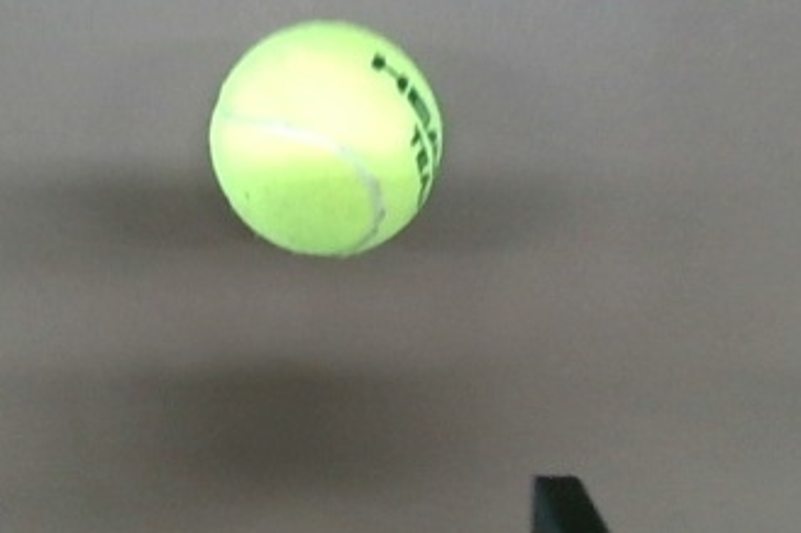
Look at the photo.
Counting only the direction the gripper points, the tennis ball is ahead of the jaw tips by 0.088 m.
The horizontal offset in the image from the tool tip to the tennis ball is 0.012 m to the right.
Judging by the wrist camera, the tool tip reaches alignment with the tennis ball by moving up.
